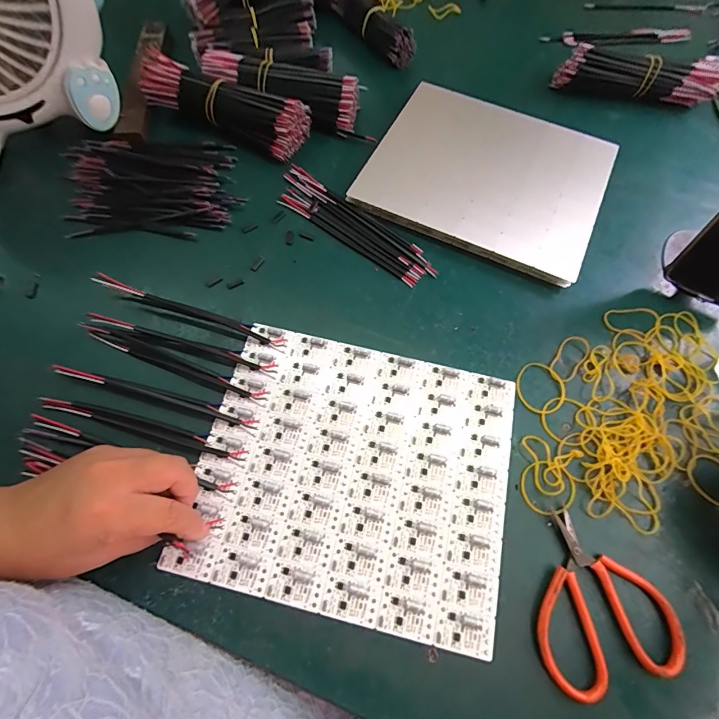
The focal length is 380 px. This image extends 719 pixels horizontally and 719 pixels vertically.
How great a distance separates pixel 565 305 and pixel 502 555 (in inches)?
8.95

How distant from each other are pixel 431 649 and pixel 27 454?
0.33m

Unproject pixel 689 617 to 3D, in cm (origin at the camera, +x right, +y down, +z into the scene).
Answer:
(22.9, 17.9, 26.7)

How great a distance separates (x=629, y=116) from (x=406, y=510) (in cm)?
52.7

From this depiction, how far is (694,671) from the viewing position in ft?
0.84

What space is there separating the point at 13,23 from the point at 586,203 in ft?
1.85

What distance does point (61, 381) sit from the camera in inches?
12.43

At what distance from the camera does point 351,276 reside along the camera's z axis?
37.3cm

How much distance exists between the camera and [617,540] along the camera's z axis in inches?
11.23

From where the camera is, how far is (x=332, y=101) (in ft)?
1.42

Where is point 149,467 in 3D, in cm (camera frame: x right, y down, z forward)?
(-13.5, 6.9, 24.6)

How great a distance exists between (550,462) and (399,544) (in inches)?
5.33

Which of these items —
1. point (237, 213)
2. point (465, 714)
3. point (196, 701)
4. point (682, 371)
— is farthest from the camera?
point (237, 213)

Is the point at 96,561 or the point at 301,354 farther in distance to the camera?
the point at 301,354

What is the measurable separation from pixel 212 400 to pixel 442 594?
0.749 ft

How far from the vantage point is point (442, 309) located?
35.8 centimetres

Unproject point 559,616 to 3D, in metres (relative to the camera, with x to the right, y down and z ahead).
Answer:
(0.138, 0.177, 0.265)

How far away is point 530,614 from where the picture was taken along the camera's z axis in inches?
10.53

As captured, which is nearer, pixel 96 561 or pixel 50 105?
pixel 96 561

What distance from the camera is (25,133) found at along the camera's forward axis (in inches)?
16.44

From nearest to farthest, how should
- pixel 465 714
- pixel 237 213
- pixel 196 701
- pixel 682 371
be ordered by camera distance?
pixel 196 701 → pixel 465 714 → pixel 682 371 → pixel 237 213

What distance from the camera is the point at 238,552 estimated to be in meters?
0.28

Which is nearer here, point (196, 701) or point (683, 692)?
point (196, 701)
